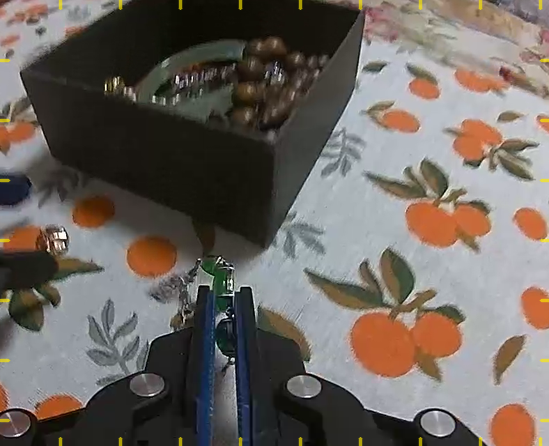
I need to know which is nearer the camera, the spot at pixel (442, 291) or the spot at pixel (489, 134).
The spot at pixel (442, 291).
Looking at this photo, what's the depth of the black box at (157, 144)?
15.7 cm.
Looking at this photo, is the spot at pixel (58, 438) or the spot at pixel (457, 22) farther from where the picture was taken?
The spot at pixel (457, 22).
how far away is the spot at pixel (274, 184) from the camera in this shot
14.9 cm.
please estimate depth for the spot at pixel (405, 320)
15.8 cm.
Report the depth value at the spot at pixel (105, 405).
7.0 cm.
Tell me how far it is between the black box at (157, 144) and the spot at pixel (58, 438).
11.6 cm.
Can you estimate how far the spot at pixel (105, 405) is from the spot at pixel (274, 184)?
9.7 cm.
